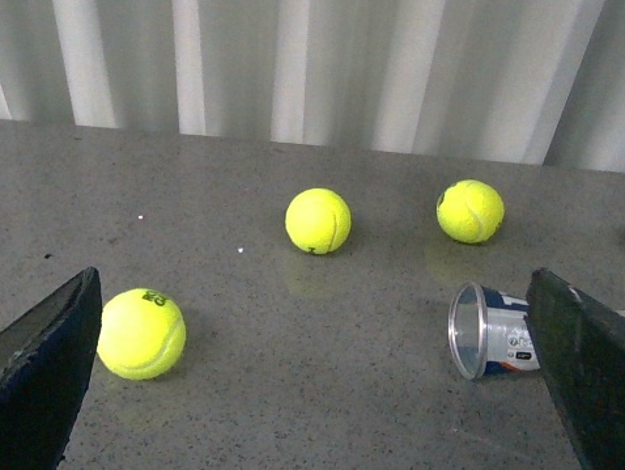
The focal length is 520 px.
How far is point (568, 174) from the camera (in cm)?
73.0
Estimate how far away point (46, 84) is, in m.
0.78
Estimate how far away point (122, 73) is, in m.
0.74
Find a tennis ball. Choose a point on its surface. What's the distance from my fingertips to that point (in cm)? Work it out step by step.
Where the fingertips would meet: pixel (308, 292), depth ~ 10.2 cm
Tennis ball: pixel (141, 338), depth ~ 37.7 cm
Ahead = object depth - fingertip depth = 37.7 - 10.2 = 27.5 cm
Right of the fingertips ~ -9.6 cm
Down from the fingertips ~ 9.2 cm
Total distance = sqrt(ahead**2 + right**2 + down**2) = sqrt(27.5**2 + (-9.6)**2 + 9.2**2) = 30.5 cm
